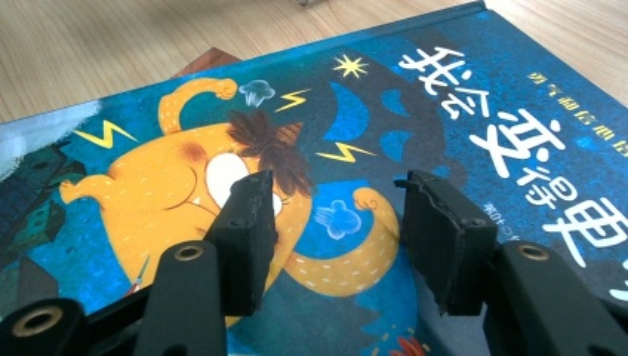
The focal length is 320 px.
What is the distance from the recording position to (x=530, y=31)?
22.2 centimetres

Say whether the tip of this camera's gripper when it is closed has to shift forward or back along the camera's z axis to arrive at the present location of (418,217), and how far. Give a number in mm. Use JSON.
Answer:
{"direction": "back", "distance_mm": 29}

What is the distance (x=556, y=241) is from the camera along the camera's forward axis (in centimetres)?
10.7

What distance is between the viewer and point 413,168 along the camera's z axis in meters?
0.124

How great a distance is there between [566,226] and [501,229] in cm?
2.3

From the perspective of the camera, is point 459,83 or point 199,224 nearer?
point 199,224

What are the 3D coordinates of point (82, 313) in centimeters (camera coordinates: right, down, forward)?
(-3.8, 2.3, 5.3)

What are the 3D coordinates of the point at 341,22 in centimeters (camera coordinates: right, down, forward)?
(2.0, -10.9, 22.7)

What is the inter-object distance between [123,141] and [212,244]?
0.090 metres

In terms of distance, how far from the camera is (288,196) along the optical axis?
11.7 cm

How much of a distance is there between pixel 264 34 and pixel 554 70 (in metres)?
0.171

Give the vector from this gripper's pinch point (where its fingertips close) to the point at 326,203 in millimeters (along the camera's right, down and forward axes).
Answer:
(-4, 3, 3)

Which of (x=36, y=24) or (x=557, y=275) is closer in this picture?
(x=557, y=275)

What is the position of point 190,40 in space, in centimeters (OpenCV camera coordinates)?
(-8.3, -9.2, 21.6)

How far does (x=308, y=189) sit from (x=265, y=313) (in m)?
0.045

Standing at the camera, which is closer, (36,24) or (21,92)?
(21,92)

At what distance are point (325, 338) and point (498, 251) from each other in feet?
0.174

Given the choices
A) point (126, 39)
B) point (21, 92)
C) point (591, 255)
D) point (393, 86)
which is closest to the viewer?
point (591, 255)

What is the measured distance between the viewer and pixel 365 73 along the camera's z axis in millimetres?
154

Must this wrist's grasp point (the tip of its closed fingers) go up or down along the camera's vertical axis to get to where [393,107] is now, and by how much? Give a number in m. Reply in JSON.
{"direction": "up", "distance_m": 0.037}

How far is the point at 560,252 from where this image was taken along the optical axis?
0.105 metres

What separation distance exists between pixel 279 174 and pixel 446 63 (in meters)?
0.103

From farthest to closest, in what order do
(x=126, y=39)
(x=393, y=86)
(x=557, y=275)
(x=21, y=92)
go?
(x=126, y=39) → (x=21, y=92) → (x=393, y=86) → (x=557, y=275)

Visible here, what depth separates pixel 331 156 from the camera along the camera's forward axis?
12.7 centimetres

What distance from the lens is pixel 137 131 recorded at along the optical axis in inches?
5.29

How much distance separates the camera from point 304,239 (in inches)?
4.25

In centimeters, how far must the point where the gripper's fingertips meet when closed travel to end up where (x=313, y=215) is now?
1.1
